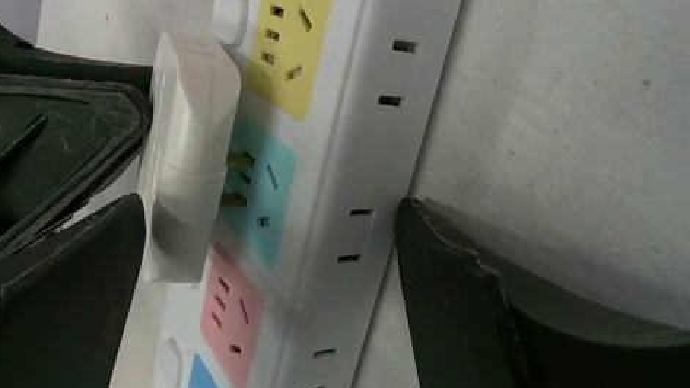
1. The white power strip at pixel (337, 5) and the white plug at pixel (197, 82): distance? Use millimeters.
Roughly 40 millimeters.
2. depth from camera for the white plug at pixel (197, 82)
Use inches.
I'd estimate 5.6 inches.
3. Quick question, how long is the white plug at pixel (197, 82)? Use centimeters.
I'd put the white plug at pixel (197, 82) at 6.6 centimeters.
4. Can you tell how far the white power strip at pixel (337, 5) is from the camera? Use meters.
About 0.127 meters from the camera.
